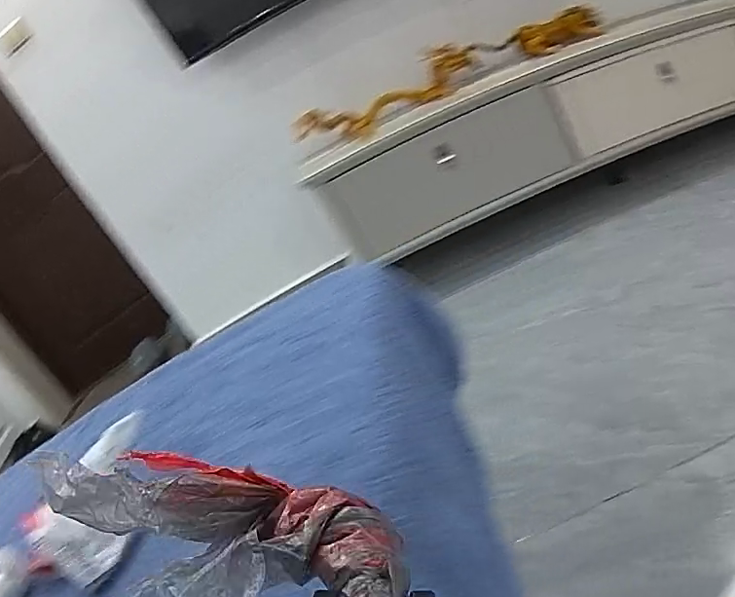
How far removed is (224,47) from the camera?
1.531 metres

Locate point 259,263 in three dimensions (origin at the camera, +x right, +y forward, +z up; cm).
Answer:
(-32.5, 181.0, 11.3)

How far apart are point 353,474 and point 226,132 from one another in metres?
1.530

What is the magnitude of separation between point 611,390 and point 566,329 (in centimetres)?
22.6

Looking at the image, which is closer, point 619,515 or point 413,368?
point 413,368

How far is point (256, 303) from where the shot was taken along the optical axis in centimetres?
186.6

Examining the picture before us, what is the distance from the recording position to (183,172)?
1673 mm

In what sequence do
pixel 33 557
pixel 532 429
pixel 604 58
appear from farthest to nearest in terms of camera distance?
pixel 604 58 → pixel 532 429 → pixel 33 557

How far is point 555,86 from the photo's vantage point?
1.361 meters

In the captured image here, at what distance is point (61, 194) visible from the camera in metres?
2.223

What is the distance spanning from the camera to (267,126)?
1.637m

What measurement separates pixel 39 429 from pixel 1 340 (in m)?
0.450

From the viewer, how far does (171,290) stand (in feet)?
5.999

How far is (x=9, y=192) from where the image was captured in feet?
7.208

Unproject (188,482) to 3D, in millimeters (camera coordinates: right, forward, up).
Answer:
(-43, 132, -42)

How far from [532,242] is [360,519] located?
145.9 cm

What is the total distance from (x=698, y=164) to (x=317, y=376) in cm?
152.8

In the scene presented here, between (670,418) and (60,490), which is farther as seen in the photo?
(670,418)

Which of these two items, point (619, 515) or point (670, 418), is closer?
point (619, 515)

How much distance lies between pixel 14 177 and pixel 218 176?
115.7 cm

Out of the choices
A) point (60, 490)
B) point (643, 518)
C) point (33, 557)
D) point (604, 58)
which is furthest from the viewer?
point (604, 58)

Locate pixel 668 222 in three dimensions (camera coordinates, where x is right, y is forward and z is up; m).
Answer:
(0.694, 1.283, 0.214)

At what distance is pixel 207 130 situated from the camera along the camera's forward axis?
1626mm
